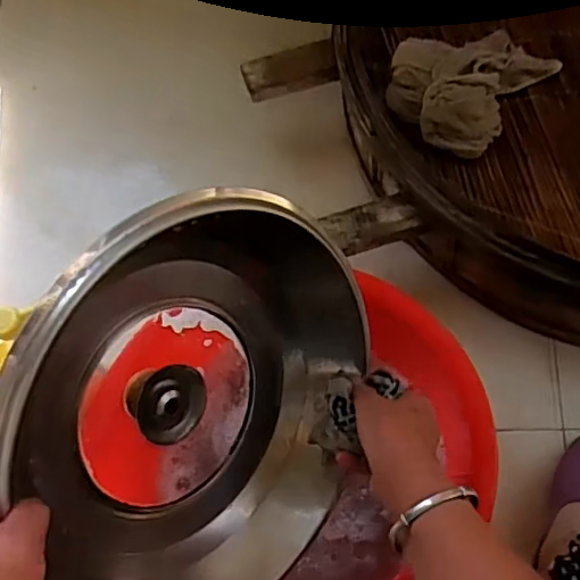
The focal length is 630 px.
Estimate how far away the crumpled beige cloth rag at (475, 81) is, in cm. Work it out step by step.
Edge pixels: (511, 39), (421, 136)
Real size: about 14.8 cm
Size in pixels = sqrt((511 - 421)^2 + (136 - 39)^2) = 132 px
Depth = focal length * real size / size in pixels = 630 * 14.8 / 132 = 70.6 cm
